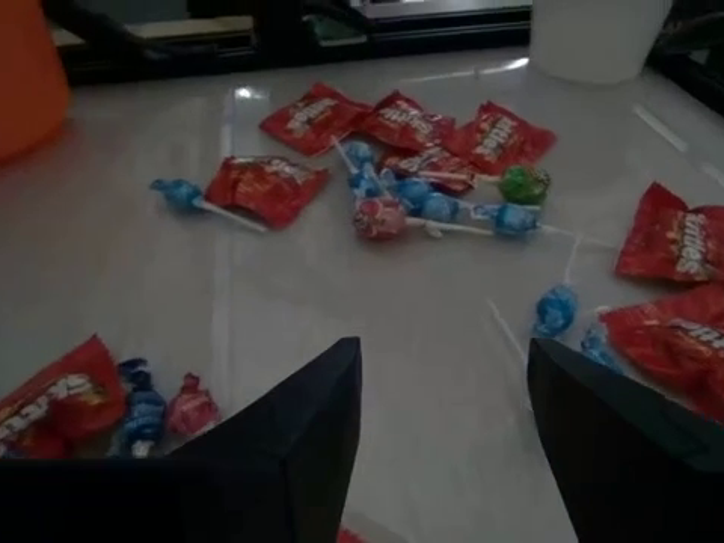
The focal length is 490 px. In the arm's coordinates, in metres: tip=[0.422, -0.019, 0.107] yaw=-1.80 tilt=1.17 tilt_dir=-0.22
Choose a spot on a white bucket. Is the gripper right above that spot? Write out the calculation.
White bucket: pixel (592, 35)
Where the gripper would land: (442, 537)
Error right in the image ~ 0.156 m
Error up in the image ~ 0.401 m
Image right, in the arm's axes = (cos(yaw), sin(yaw)) = (cos(-1.80), sin(-1.80)) = (-0.227, -0.974)
Image up, in the arm's axes = (-sin(yaw), cos(yaw)) = (0.974, -0.227)
Move = error right * image right + error up * image up = 0.156 * (-0.227, -0.974) + 0.401 * (0.974, -0.227) = (0.355, -0.243) m
Goal = tip + move = (0.422, -0.019) + (0.355, -0.243) = (0.777, -0.262) m
Distance to move = sqrt(0.355**2 + (-0.243)**2) = 0.430 m
Lined up (within 0.02 m)? 0.430 >= 0.02, so no
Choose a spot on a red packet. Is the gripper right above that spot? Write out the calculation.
Red packet: pixel (690, 243)
Where the gripper would land: (442, 537)
Error right in the image ~ 0.155 m
Error up in the image ~ 0.155 m
Image right, in the arm's axes = (cos(yaw), sin(yaw)) = (cos(-1.80), sin(-1.80)) = (-0.227, -0.974)
Image up, in the arm's axes = (-sin(yaw), cos(yaw)) = (0.974, -0.227)
Move = error right * image right + error up * image up = 0.155 * (-0.227, -0.974) + 0.155 * (0.974, -0.227) = (0.116, -0.186) m
Goal = tip + move = (0.422, -0.019) + (0.116, -0.186) = (0.538, -0.205) m
Distance to move = sqrt(0.116**2 + (-0.186)**2) = 0.219 m
Lined up (within 0.02 m)? 0.219 >= 0.02, so no
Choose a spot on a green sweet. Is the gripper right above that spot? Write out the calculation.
Green sweet: pixel (525, 181)
Where the gripper would land: (442, 537)
Error right in the image ~ 0.065 m
Error up in the image ~ 0.206 m
Image right, in the arm's axes = (cos(yaw), sin(yaw)) = (cos(-1.80), sin(-1.80)) = (-0.227, -0.974)
Image up, in the arm's axes = (-sin(yaw), cos(yaw)) = (0.974, -0.227)
Move = error right * image right + error up * image up = 0.065 * (-0.227, -0.974) + 0.206 * (0.974, -0.227) = (0.186, -0.110) m
Goal = tip + move = (0.422, -0.019) + (0.186, -0.110) = (0.608, -0.129) m
Distance to move = sqrt(0.186**2 + (-0.110)**2) = 0.216 m
Lined up (within 0.02 m)? 0.216 >= 0.02, so no
